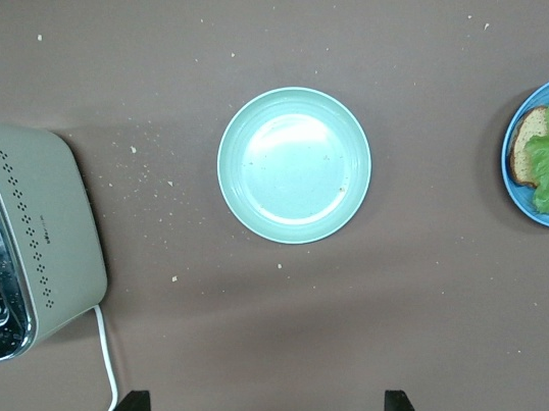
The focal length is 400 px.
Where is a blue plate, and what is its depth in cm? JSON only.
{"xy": [294, 152], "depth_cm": 52.4}
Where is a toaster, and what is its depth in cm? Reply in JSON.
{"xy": [36, 274], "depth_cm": 40.3}
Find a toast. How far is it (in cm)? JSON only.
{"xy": [532, 124], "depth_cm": 49.8}
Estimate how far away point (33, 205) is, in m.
0.415
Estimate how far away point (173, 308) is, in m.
0.572
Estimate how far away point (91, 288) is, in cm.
51.0
